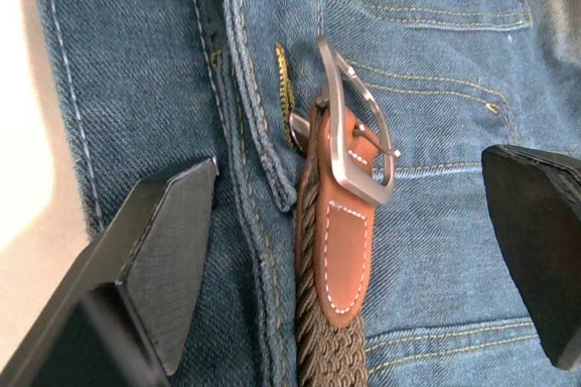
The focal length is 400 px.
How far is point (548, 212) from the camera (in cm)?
7.3
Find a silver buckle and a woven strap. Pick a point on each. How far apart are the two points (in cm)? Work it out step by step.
Silver buckle: at (350, 177), depth ≈ 10.1 cm
Woven strap: at (330, 352), depth ≈ 9.0 cm
Offset across the image ≈ 4.0 cm
Depth offset = 10.1 - 9.0 = 1.1 cm
Straight-line distance = sqrt(offset across the image^2 + depth offset^2) = sqrt(4.0^2 + 1.1^2) = 4.1 cm
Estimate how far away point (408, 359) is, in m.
0.130
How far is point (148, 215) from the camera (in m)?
0.069
